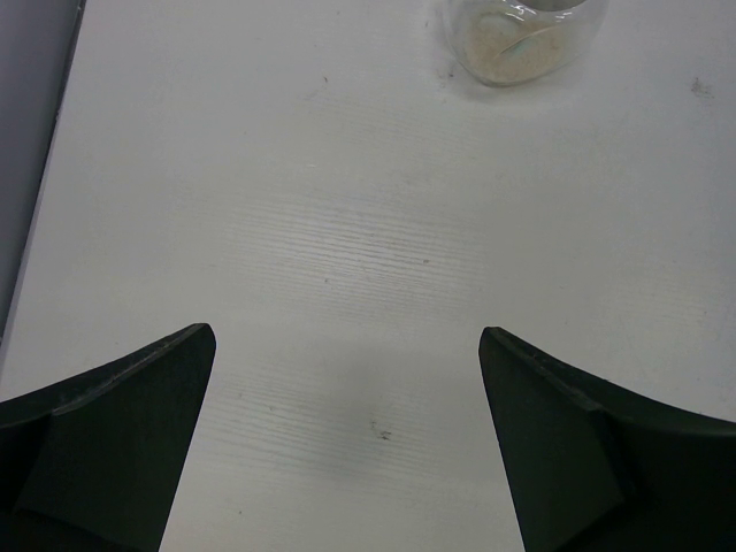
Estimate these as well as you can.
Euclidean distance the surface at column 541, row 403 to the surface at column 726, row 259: 33.2 centimeters
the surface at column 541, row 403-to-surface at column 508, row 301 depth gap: 23.0 centimeters
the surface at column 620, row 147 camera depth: 33.7 centimeters
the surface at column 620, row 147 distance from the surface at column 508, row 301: 14.6 centimeters
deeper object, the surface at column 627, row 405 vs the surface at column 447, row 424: the surface at column 447, row 424
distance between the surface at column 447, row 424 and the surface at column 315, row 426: 9.5 centimeters
